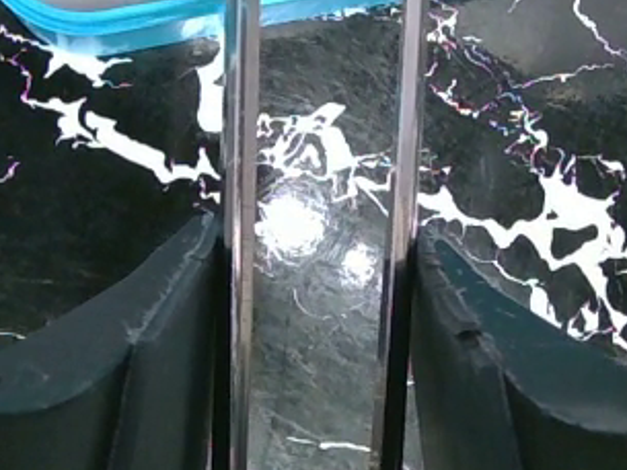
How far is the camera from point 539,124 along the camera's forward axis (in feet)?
0.809

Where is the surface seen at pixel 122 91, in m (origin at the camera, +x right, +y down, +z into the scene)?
(-0.052, -0.040, 0.217)

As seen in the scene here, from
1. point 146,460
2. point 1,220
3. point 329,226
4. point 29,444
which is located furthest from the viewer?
point 329,226

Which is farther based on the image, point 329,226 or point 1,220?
point 329,226

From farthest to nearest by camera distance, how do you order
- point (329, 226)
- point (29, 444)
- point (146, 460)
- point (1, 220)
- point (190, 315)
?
point (329, 226) → point (1, 220) → point (190, 315) → point (146, 460) → point (29, 444)

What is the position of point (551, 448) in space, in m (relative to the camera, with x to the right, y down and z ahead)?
(0.019, 0.017, 0.065)

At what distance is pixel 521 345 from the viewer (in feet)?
0.302

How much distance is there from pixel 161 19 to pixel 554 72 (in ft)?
0.439

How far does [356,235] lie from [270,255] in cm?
2.6

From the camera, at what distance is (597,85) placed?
0.250m

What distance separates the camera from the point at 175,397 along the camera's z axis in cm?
10.8

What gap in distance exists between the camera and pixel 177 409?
109mm

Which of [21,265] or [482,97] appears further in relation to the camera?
[482,97]

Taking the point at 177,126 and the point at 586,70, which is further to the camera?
the point at 586,70

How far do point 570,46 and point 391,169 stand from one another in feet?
0.232

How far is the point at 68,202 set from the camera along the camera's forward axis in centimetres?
21.8

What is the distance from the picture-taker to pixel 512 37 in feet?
0.791

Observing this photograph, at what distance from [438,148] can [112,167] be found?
95mm

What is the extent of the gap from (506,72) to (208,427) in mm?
153

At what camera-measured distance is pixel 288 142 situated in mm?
229

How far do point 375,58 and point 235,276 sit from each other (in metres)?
0.121

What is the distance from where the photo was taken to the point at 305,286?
23.6 cm

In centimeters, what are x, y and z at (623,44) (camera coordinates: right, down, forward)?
(10.0, -6.1, 25.0)
